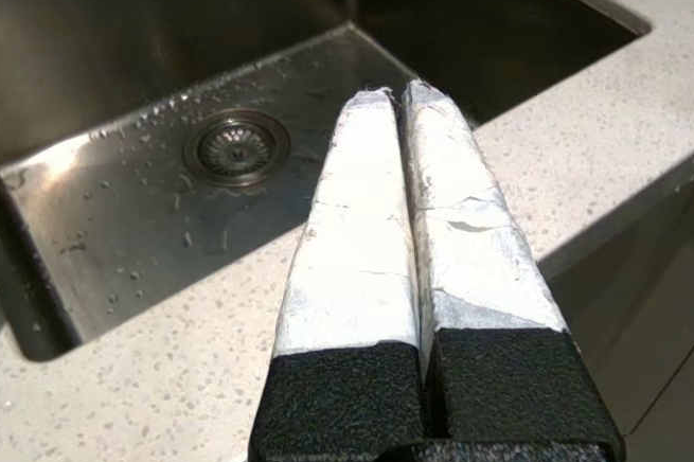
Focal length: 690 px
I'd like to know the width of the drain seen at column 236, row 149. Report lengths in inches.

4.3 in.

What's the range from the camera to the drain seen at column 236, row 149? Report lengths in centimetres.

74.1 cm.

